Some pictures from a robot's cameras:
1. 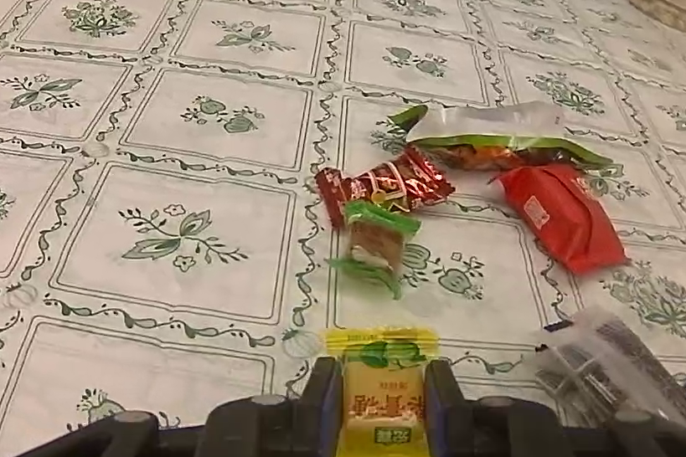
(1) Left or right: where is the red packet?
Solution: right
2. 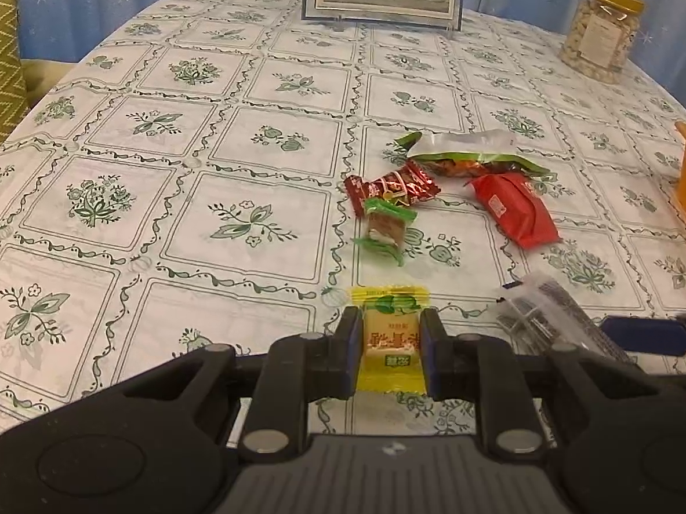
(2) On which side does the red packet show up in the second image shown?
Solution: right
